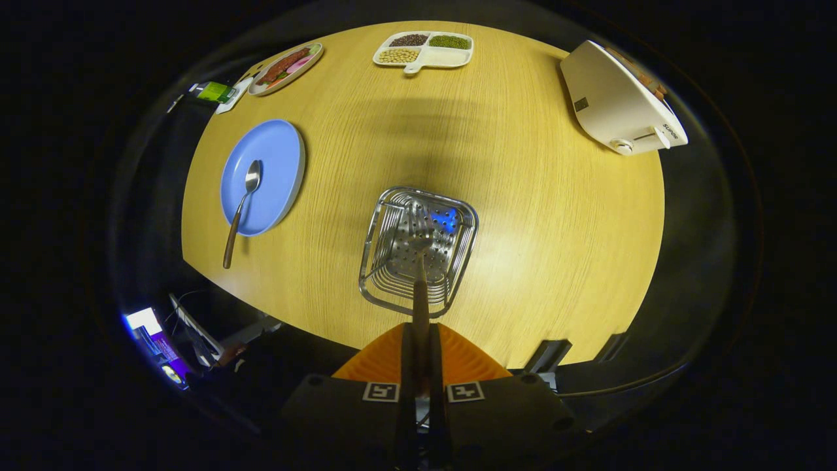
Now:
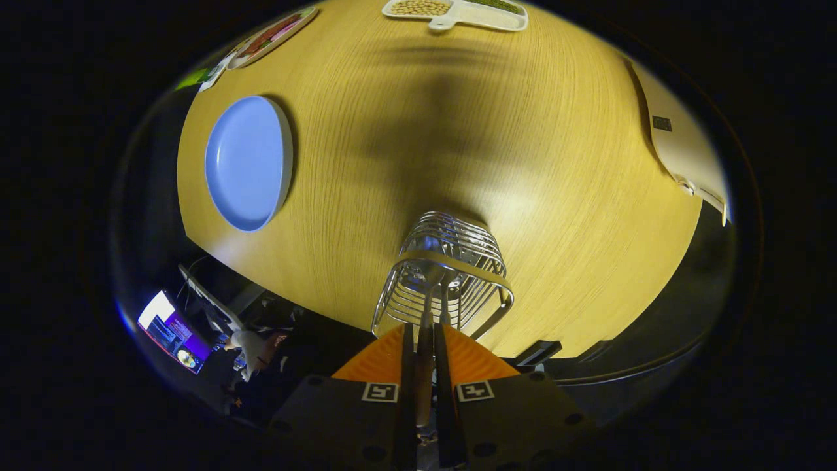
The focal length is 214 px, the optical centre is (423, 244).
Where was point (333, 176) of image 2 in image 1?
[334, 189]
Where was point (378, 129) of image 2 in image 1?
[370, 152]
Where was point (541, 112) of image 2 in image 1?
[483, 126]
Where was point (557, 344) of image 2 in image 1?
[565, 343]
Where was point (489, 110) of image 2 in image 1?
[446, 131]
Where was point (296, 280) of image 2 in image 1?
[289, 295]
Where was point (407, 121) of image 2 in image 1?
[390, 145]
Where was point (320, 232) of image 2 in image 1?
[317, 239]
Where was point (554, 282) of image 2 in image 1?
[535, 264]
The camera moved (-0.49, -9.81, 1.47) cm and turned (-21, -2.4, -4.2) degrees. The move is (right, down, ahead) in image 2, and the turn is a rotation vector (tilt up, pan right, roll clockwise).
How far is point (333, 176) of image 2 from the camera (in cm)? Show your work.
Match in image 1: (334, 189)
Lens distortion: too large to triangulate
Depth ~ 19.9 cm
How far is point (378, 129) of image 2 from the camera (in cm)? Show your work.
Match in image 1: (370, 152)
Lens distortion: too large to triangulate
Depth ~ 16.8 cm
